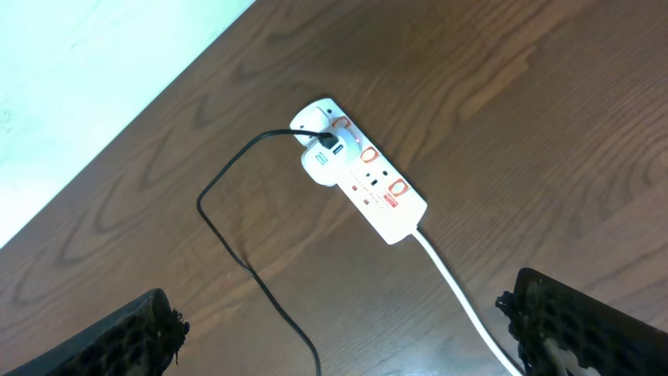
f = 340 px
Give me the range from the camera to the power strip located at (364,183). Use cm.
41.2
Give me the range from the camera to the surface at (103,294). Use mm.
524
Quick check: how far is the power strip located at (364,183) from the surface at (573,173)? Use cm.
23.4
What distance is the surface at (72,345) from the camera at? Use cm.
6.5
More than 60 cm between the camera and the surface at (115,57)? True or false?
false
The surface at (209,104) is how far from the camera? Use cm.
51.8
